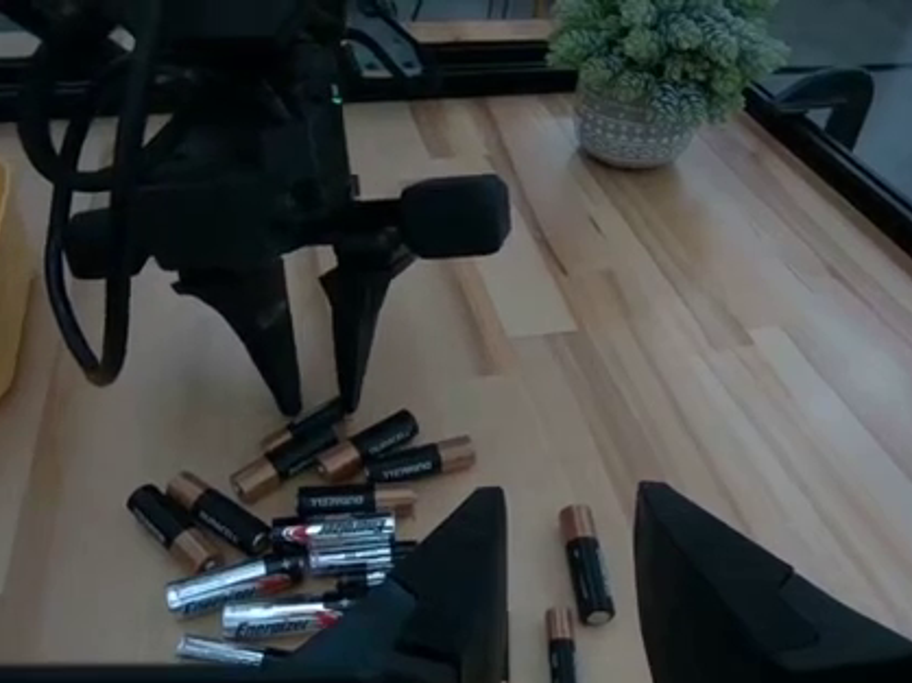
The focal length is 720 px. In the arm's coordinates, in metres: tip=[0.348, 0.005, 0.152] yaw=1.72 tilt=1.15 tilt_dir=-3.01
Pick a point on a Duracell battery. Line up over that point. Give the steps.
Duracell battery: pixel (164, 520)
Going straight down, the gripper lands: below the image
Offset right in the image: about -0.133 m
Offset up in the image: about 0.101 m
Image right, in the arm's axes = (cos(yaw), sin(yaw)) = (cos(1.72), sin(1.72)) = (-0.149, 0.989)
Image up, in the arm's axes = (-sin(yaw), cos(yaw)) = (-0.989, -0.149)
Move = offset right * image right + offset up * image up = -0.133 * (-0.149, 0.989) + 0.101 * (-0.989, -0.149) = (-0.080, -0.147) m
Target = tip + move = (0.348, 0.005) + (-0.080, -0.147) = (0.268, -0.142) m
Length of the move = sqrt((-0.080)^2 + (-0.147)^2) = 0.167 m
Already lined up (within 0.02 m)? 0.167 >= 0.02, so no
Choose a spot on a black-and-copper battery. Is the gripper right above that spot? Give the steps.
Black-and-copper battery: pixel (450, 457)
Going straight down, the gripper lands: below the image
Offset right in the image: about -0.022 m
Offset up in the image: about 0.143 m
Image right, in the arm's axes = (cos(yaw), sin(yaw)) = (cos(1.72), sin(1.72)) = (-0.149, 0.989)
Image up, in the arm's axes = (-sin(yaw), cos(yaw)) = (-0.989, -0.149)
Move = offset right * image right + offset up * image up = -0.022 * (-0.149, 0.989) + 0.143 * (-0.989, -0.149) = (-0.138, -0.043) m
Target = tip + move = (0.348, 0.005) + (-0.138, -0.043) = (0.210, -0.038) m
Length of the move = sqrt((-0.138)^2 + (-0.043)^2) = 0.145 m
Lined up (within 0.02 m)? 0.145 >= 0.02, so no
